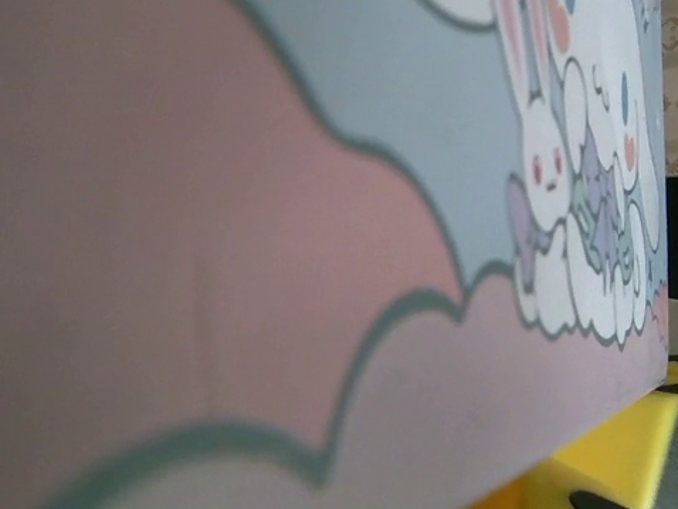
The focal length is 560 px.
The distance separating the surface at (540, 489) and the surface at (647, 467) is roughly 0.06 m.
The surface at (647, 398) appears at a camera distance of 0.12 m.
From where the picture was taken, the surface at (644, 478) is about 0.11 m away.
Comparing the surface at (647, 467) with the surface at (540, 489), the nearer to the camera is the surface at (540, 489).
